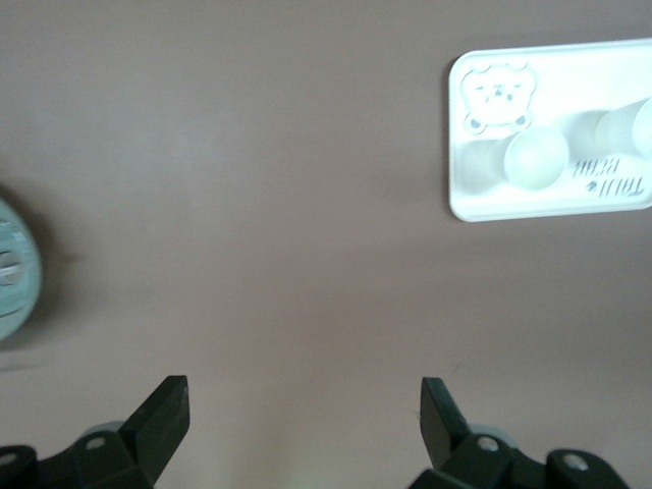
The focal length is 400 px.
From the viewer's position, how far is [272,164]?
0.537 meters

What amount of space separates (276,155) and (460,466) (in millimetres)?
486

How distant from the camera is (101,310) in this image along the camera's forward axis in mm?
574

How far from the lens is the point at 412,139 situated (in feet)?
1.758

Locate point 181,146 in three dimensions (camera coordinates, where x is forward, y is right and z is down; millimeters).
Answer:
(528, -198, -138)

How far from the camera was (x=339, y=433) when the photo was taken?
63.0 centimetres

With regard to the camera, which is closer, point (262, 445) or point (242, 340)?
point (242, 340)

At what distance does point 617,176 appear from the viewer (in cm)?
55.5

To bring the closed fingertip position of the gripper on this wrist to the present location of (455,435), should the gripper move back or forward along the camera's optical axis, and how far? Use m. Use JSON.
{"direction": "back", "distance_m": 0.051}

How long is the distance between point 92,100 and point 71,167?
0.094m

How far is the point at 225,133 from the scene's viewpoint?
526mm

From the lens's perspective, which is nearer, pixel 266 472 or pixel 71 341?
pixel 71 341

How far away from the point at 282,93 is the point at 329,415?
0.483 meters

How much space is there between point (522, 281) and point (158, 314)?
540mm

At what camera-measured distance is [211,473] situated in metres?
0.639

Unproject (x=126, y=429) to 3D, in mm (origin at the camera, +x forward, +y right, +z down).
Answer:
(116, -60, 53)

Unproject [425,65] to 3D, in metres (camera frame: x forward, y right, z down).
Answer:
(0.516, 0.126, -0.241)

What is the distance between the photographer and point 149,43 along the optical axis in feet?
1.639

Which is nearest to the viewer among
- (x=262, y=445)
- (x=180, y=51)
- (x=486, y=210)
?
(x=180, y=51)

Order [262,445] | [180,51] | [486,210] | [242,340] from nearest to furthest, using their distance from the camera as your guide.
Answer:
[180,51], [486,210], [242,340], [262,445]

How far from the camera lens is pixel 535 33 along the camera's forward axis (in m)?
0.512

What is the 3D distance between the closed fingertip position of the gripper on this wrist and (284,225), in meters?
0.406

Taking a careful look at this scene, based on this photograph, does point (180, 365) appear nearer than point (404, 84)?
No

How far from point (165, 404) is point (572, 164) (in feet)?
1.969

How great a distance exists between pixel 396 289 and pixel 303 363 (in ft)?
0.594

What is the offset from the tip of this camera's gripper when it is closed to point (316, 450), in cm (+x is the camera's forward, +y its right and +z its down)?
(47.2, -1.1, 26.5)

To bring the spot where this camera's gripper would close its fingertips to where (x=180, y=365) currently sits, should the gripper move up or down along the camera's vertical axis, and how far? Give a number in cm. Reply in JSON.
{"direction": "down", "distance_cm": 11.4}
